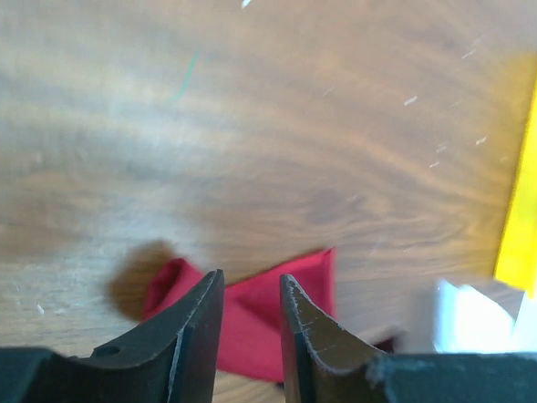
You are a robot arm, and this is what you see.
how much left or right till im lined up with the bright red cloth napkin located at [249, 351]
0.8 centimetres left.
Project the fingertip-to-bright red cloth napkin vector onto the approach axis: how long is it?
A. 2.9 centimetres
B. 4.4 centimetres
A
